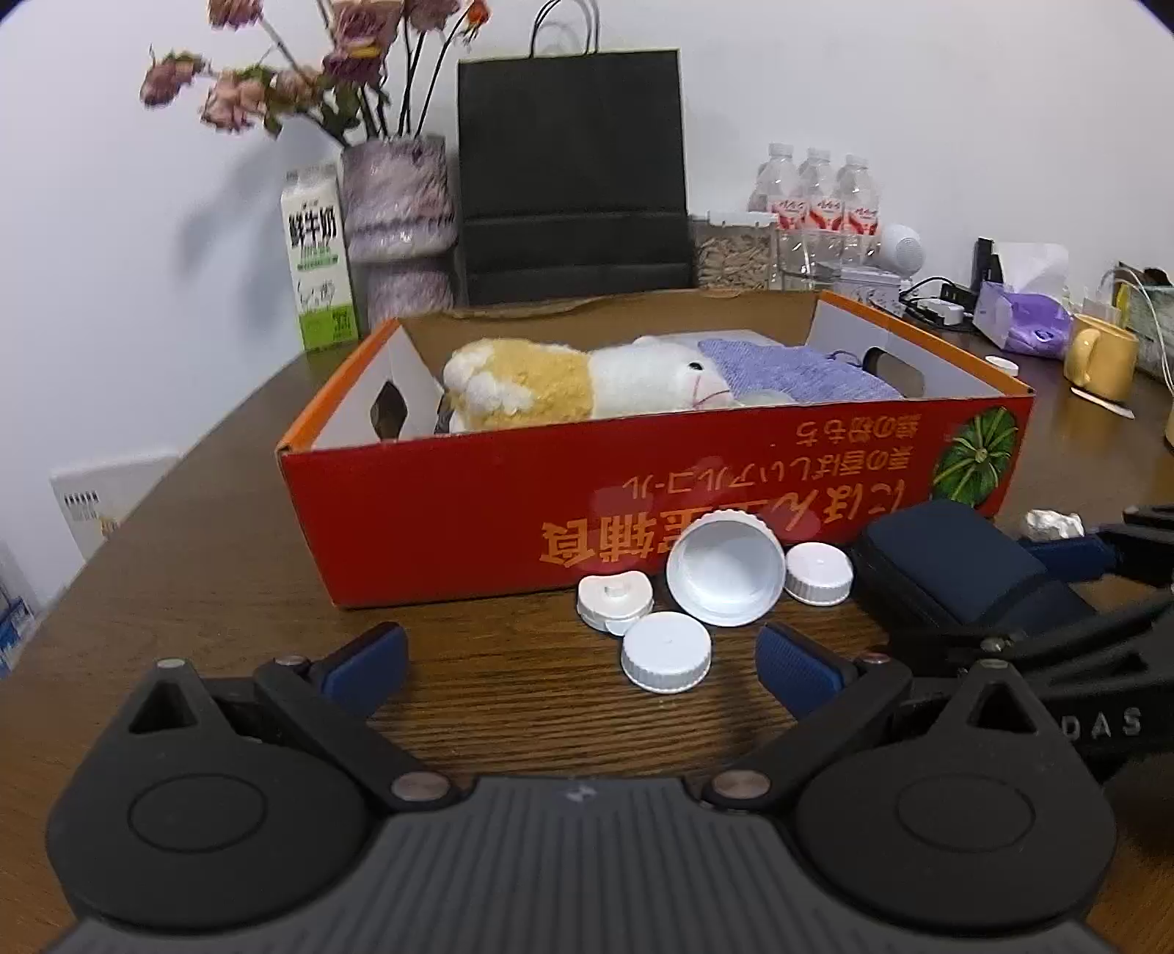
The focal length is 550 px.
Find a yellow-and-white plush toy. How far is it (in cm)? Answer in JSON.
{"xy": [503, 382], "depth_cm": 21.1}
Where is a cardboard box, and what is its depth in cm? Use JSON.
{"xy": [417, 518], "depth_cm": 18.3}
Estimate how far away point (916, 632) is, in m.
0.154
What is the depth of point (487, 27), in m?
0.511
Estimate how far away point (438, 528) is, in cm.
18.7
